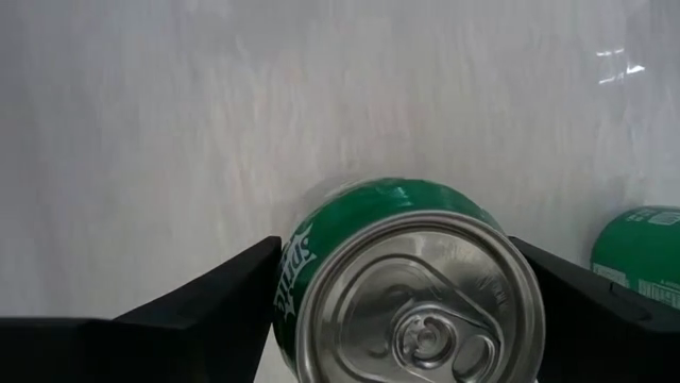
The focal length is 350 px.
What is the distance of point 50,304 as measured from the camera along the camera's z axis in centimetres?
20.1

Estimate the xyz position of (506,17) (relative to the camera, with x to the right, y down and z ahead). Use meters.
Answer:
(0.093, -0.101, 0.193)

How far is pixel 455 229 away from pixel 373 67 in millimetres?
146

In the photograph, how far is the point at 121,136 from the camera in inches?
7.77

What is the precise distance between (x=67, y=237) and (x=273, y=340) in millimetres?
135

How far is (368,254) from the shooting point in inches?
2.81

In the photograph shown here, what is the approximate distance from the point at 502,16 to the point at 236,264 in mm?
199

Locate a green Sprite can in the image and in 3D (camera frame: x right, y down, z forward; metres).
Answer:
[420, 310], at (0.016, 0.024, 0.072)

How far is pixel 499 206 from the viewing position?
0.646 ft

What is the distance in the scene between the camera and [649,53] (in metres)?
0.194

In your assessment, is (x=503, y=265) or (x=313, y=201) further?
(x=313, y=201)

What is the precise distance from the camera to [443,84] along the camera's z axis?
0.195 metres

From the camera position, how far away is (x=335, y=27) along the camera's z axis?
7.65 inches

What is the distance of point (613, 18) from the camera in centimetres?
19.3

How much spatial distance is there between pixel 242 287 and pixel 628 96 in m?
0.233

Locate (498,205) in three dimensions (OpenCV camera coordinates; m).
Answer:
(0.089, 0.006, 0.197)
